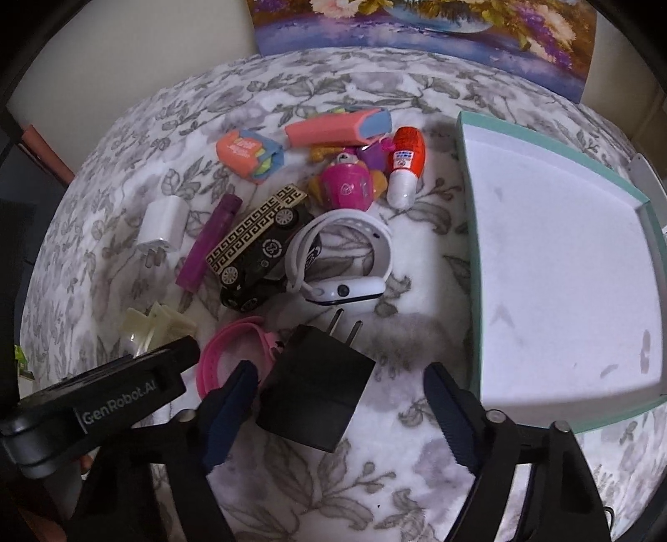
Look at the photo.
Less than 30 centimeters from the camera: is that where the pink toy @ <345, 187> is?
yes
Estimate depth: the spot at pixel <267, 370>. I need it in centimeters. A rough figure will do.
14
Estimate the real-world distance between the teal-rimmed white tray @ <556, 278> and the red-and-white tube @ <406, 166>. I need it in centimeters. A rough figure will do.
13
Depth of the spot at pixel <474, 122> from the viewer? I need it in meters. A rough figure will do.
0.16
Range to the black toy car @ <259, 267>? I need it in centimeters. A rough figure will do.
13
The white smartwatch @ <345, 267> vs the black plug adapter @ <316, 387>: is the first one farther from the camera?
yes
